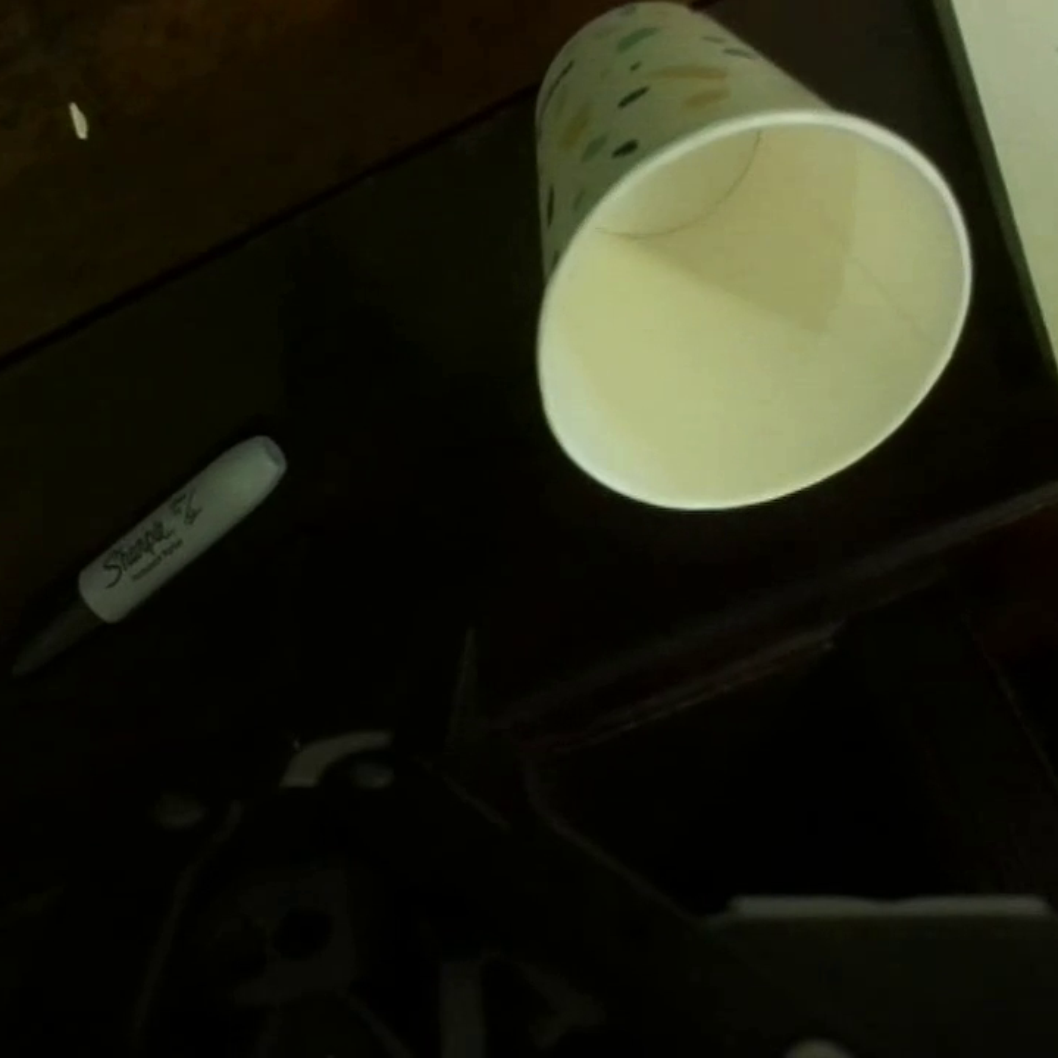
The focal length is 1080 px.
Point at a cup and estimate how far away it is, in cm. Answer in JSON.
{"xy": [753, 225], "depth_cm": 28.3}
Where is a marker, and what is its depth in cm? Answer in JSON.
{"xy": [229, 487], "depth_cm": 34.3}
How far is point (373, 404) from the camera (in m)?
0.350
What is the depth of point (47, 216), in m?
0.297
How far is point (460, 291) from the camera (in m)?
0.327
